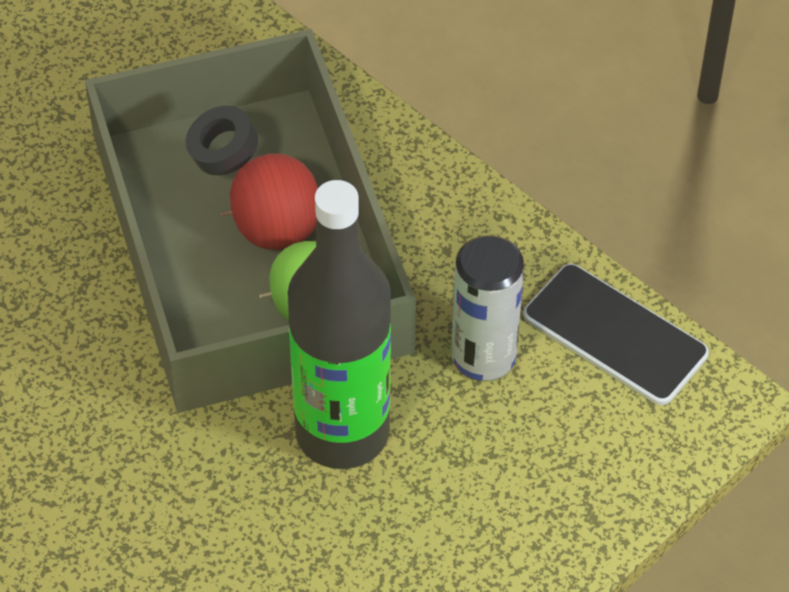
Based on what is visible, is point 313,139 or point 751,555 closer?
point 313,139

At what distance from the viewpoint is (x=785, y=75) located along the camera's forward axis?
309.4cm

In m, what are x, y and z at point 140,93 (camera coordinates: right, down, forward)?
(-0.218, -0.174, 2.027)

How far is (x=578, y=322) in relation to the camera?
1940mm

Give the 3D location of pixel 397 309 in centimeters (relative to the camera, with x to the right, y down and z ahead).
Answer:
(0.3, 1.1, 187.4)

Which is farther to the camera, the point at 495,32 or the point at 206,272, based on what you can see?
the point at 495,32

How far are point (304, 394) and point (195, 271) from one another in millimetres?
222

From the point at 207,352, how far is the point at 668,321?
38.9 centimetres

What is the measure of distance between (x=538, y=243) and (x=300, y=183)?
213 millimetres

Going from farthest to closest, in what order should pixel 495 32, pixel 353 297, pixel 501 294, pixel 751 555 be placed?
pixel 495 32, pixel 751 555, pixel 501 294, pixel 353 297

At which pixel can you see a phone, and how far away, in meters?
[616, 334], 1.934 meters

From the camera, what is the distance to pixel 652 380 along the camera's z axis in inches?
75.11

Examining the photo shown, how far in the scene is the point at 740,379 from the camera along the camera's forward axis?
1.918 m

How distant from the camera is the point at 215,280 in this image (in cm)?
197.0

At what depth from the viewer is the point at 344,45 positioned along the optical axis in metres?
3.120

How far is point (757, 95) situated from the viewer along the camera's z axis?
3.074 metres

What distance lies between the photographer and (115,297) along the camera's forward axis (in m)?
1.963

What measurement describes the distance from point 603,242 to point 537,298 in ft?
3.256
